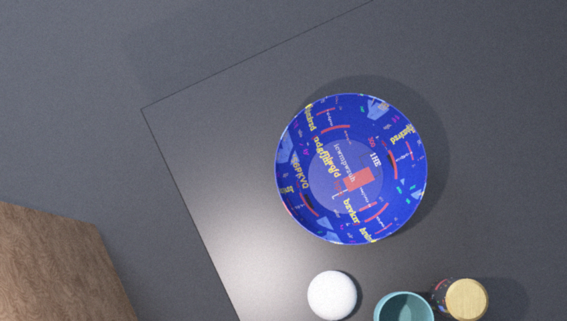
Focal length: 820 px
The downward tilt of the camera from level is 82°.
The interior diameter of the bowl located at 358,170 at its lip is 19.6 cm.
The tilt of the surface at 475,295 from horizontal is 0°.
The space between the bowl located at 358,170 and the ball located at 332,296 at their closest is 4.3 cm.
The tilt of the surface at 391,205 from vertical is 39°.
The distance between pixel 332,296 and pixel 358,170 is 18.9 cm.
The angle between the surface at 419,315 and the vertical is 8°.
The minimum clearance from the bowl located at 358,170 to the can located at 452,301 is 9.3 cm.
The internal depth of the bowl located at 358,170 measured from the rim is 9.5 cm.
